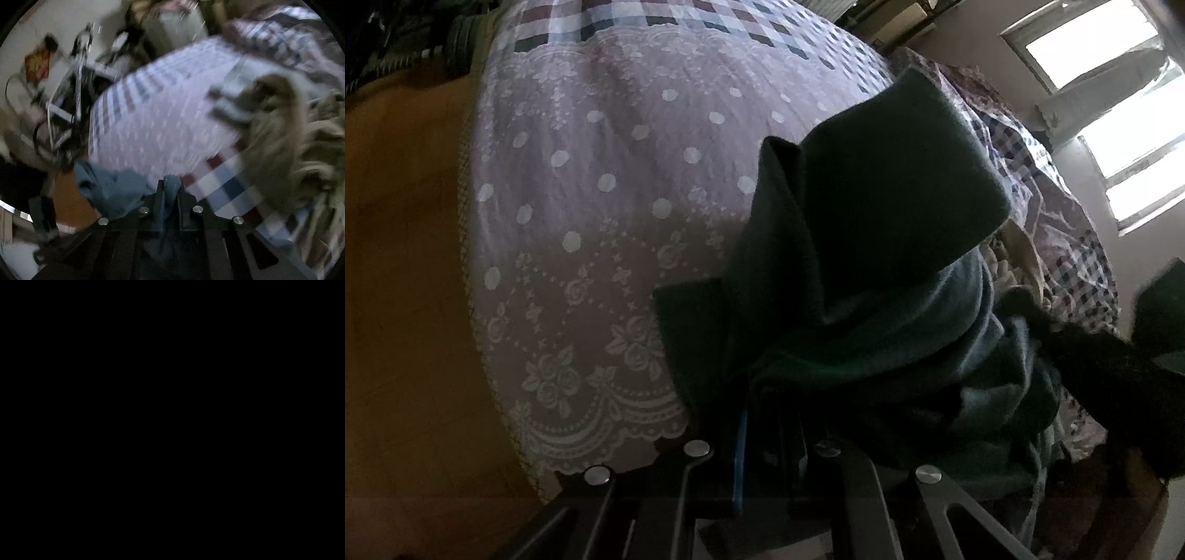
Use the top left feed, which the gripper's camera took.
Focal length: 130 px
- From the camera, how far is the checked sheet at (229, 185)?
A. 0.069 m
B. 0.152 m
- B.
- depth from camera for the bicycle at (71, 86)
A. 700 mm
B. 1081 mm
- B.
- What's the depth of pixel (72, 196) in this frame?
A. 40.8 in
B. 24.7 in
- A.
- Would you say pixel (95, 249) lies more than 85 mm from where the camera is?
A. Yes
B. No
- B.
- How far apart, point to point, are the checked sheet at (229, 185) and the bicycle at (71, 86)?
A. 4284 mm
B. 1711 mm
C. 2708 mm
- B.
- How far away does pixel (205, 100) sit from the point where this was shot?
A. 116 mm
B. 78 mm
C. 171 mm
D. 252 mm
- D.
